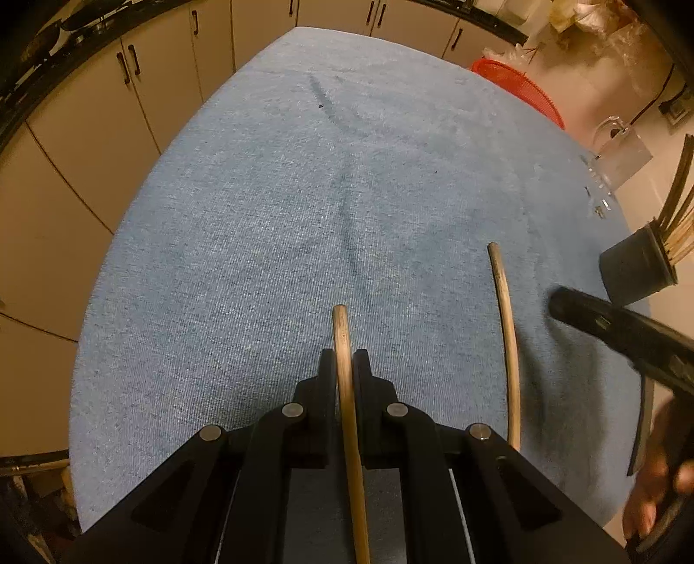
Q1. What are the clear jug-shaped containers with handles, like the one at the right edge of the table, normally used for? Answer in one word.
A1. Pouring

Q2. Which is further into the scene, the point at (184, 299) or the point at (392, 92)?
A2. the point at (392, 92)

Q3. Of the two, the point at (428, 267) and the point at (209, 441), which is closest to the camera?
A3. the point at (209, 441)

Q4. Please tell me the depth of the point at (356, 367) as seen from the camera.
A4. 10 centimetres

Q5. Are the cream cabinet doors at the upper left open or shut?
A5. Shut

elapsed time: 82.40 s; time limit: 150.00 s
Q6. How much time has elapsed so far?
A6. 82.40 s

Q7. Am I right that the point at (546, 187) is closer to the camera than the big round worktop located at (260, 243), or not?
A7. no

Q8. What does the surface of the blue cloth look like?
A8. Finely ribbed, with some creases

